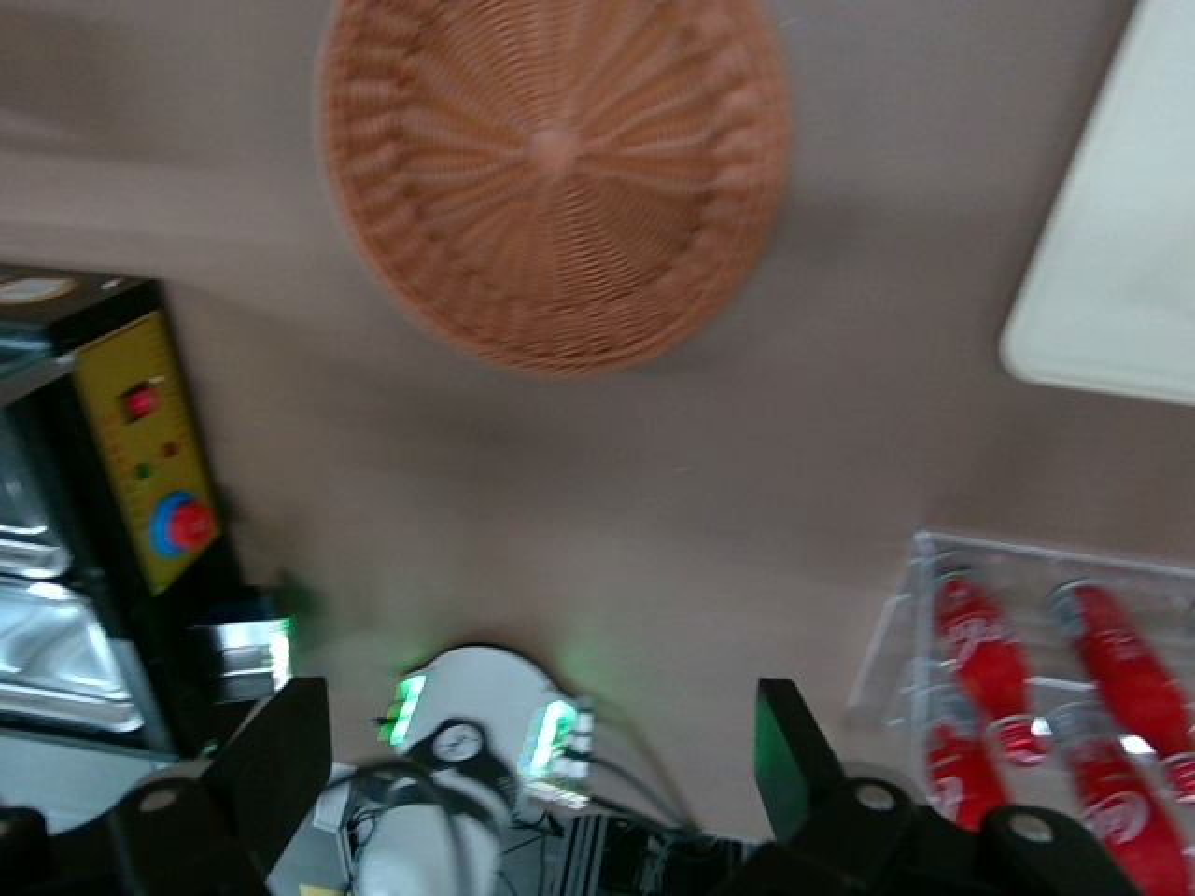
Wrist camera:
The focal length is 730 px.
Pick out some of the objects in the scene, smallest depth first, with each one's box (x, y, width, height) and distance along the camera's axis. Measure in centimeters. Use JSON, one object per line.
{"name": "white plastic tray", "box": [1001, 0, 194, 403], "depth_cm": 49.1}
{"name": "round wicker basket", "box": [319, 0, 469, 375], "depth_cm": 49.9}
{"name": "red soda bottle", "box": [1047, 702, 144, 194], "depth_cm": 51.0}
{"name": "red soda bottle", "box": [934, 553, 112, 214], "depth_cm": 51.4}
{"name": "red soda bottle", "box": [1047, 581, 148, 222], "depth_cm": 52.3}
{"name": "red soda bottle", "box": [926, 685, 84, 146], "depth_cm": 52.5}
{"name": "clear plastic bin", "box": [0, 577, 144, 155], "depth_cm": 70.4}
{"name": "clear plastic bin", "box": [848, 532, 347, 312], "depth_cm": 71.0}

